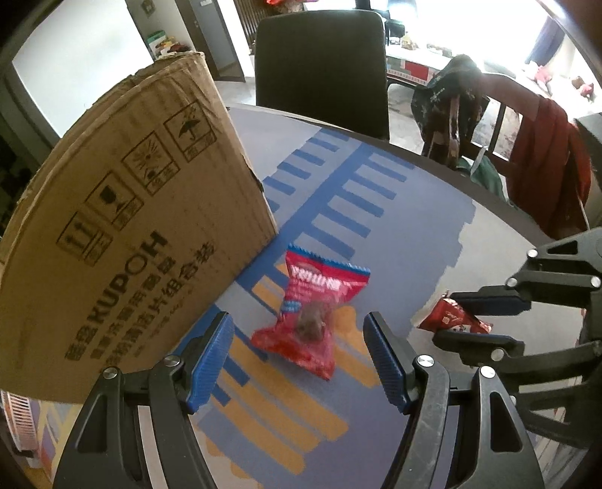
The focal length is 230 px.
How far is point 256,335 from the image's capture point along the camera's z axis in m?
0.140

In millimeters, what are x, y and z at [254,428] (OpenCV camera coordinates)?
(-31, 121, 127)

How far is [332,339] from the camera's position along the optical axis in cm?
14.8

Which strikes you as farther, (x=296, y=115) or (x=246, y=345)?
(x=296, y=115)

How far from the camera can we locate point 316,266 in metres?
0.148

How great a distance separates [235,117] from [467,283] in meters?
0.357

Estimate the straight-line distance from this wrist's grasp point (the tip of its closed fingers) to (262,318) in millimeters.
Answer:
43

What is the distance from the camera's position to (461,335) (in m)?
0.099

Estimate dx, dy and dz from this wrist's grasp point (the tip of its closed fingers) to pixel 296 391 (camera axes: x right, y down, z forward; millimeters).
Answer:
(-1, 56, 6)

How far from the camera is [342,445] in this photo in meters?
0.113

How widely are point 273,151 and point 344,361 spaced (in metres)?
0.219

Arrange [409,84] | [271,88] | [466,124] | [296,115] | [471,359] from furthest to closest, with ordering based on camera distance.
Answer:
[409,84]
[271,88]
[466,124]
[296,115]
[471,359]

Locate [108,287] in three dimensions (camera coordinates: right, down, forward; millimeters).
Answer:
(-93, 16, 85)

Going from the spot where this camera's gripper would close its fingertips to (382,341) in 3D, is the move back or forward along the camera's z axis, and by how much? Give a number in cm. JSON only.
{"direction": "back", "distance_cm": 4.2}

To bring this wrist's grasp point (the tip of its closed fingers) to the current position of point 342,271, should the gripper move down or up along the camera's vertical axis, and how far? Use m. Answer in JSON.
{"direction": "up", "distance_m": 0.025}

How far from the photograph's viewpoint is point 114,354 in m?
0.106

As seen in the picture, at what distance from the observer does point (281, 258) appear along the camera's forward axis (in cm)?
18.1

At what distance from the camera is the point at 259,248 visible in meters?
0.177

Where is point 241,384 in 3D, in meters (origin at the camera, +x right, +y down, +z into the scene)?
(-0.041, 0.092, 0.144)

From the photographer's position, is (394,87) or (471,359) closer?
(471,359)

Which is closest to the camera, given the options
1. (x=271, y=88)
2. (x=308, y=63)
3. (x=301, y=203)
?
(x=301, y=203)

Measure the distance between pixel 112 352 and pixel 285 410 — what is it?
0.123 meters

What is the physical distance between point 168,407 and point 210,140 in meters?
0.103

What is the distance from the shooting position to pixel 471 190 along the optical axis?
0.175 metres

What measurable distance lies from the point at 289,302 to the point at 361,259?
68 millimetres

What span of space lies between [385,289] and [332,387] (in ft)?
0.254

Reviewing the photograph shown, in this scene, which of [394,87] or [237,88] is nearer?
[394,87]
